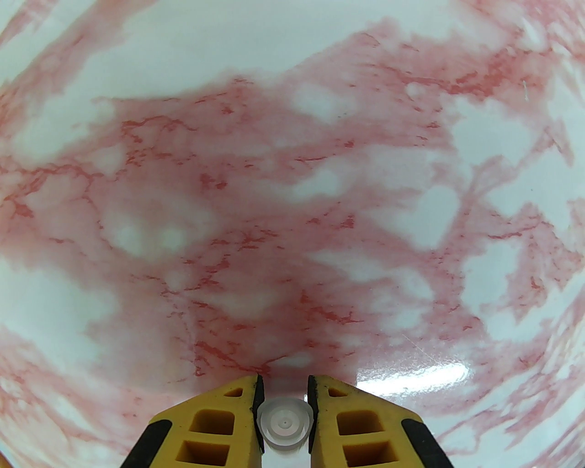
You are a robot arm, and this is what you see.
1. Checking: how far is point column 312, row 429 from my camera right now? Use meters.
0.071 m.
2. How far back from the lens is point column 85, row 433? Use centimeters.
9.9 cm.
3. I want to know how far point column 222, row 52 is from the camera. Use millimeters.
81 mm.
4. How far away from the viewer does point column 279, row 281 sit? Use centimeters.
9.0 cm.
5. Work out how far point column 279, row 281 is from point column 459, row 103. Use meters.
0.084 m.
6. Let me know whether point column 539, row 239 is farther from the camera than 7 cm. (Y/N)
Y.
